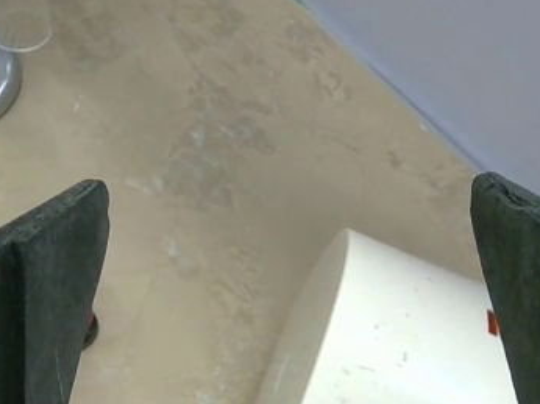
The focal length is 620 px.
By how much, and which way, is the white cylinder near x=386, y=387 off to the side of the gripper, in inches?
right by 2.3 in
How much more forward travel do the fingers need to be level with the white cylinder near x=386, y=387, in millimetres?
20 mm
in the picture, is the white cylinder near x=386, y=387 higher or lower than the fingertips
lower
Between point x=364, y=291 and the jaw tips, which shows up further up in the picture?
the jaw tips
